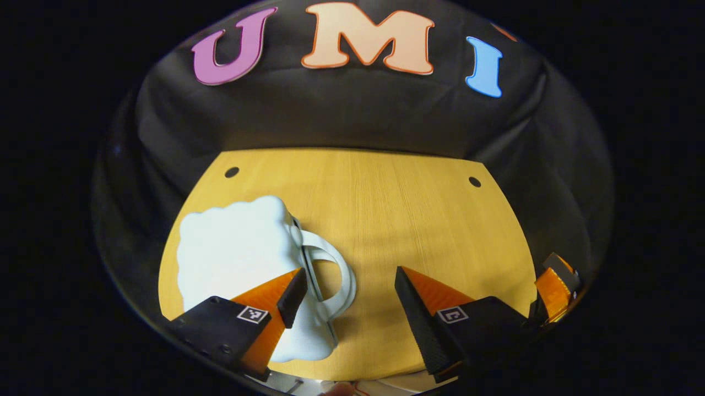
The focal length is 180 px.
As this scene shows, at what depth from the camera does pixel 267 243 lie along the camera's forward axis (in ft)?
0.700

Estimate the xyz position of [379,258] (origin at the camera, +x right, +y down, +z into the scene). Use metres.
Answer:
(0.057, 0.140, 0.351)

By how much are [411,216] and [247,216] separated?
1.223ft

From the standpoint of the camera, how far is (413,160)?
0.583m

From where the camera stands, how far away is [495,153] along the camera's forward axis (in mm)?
561

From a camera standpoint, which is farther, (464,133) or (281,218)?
(464,133)

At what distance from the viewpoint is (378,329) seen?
0.246 m

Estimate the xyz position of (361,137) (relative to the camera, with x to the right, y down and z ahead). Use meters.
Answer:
(0.030, -0.227, 0.521)

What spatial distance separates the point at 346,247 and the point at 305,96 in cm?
45.5

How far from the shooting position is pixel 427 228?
415 mm

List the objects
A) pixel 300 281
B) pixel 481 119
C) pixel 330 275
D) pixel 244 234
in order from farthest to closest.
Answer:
pixel 481 119
pixel 330 275
pixel 244 234
pixel 300 281

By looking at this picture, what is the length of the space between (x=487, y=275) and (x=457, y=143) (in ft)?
1.664

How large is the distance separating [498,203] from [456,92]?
1.520 feet

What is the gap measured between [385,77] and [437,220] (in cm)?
46.0

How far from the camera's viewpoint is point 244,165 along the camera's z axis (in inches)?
20.36

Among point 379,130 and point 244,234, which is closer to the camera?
point 244,234

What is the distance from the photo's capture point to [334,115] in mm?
455

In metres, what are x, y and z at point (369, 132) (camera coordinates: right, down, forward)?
(0.053, -0.239, 0.508)

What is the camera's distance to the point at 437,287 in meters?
0.103

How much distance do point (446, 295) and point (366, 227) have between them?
315mm

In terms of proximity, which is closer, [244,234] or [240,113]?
[244,234]

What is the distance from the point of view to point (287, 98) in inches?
15.46

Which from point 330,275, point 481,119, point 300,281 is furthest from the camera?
point 481,119
